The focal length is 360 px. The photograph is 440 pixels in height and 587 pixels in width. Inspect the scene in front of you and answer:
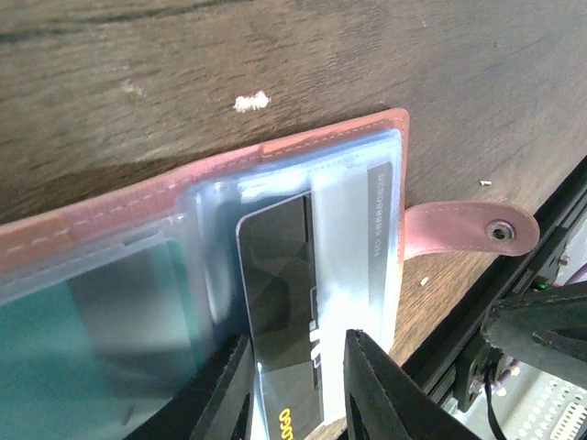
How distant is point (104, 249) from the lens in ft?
0.207

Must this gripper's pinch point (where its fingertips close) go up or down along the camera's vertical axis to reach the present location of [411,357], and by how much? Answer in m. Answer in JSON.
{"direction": "down", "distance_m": 0.044}

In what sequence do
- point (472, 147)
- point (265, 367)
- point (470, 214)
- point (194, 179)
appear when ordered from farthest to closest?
point (472, 147) → point (470, 214) → point (265, 367) → point (194, 179)

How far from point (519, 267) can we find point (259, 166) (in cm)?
28.7

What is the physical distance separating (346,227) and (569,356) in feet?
0.283

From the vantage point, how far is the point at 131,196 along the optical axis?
0.216 feet

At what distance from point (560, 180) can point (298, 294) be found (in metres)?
0.314

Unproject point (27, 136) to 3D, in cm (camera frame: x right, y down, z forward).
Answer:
(-4.2, -1.3, 5.5)

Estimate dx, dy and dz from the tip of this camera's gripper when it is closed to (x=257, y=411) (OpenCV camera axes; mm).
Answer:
(-12, 17, 4)

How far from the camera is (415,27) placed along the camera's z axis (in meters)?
0.109

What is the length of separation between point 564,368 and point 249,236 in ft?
0.376

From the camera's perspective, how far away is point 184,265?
0.243ft

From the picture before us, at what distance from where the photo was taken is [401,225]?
0.412 feet

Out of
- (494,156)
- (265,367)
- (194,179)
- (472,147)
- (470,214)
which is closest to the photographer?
(194,179)

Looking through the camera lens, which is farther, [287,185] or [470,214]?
[470,214]

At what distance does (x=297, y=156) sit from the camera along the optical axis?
3.45 inches

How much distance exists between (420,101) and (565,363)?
0.099m

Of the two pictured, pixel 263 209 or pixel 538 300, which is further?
pixel 538 300

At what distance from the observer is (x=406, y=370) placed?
8.35 inches

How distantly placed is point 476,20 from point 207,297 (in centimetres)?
13.6

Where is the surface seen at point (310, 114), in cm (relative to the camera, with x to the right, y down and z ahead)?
(0.3, -2.8, 9.2)

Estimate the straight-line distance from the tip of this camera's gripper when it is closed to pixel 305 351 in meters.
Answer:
0.008

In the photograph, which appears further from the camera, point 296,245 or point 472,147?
point 472,147

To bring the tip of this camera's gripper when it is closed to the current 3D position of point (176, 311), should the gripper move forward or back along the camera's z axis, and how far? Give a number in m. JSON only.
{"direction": "back", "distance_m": 0.019}

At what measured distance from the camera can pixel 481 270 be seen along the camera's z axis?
23.3 cm

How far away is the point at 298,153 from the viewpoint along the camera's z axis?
0.089m

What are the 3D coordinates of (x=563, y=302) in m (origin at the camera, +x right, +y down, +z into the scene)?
(0.080, 0.024, 0.106)
